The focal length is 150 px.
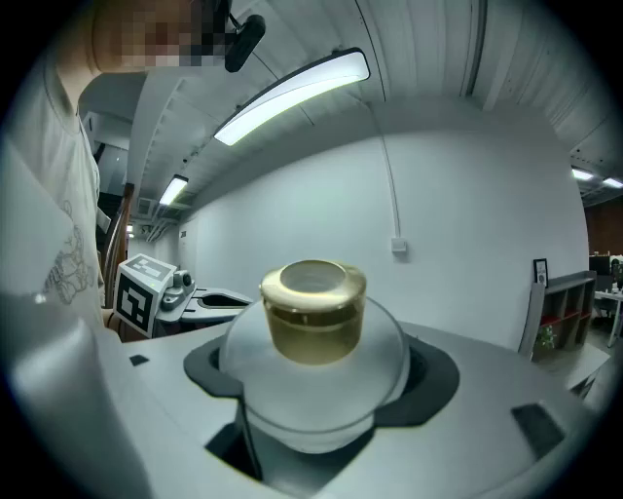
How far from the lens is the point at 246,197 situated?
1558 millimetres

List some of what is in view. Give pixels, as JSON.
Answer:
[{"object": "gold cap", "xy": [312, 308]}]

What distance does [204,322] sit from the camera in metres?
0.138

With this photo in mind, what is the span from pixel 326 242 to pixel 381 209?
43.6cm

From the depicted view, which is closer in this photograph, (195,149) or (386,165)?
(386,165)

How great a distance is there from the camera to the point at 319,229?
3.584 feet

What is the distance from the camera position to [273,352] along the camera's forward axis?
6.8 centimetres

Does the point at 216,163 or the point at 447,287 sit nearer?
the point at 447,287

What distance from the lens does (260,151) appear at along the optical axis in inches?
60.04

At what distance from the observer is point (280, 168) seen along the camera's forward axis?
1.334m

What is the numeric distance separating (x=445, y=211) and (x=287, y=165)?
52.11 inches

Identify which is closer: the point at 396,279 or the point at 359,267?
the point at 396,279

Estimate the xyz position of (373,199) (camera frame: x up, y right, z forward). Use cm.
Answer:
(32.1, 40.3, 91.4)

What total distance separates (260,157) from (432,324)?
217.9 centimetres

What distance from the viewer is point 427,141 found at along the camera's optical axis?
0.728m

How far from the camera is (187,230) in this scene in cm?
248.7

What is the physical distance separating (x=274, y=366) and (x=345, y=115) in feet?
5.254

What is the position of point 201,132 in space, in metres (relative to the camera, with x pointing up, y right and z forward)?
(1.198, -1.158, 1.070)
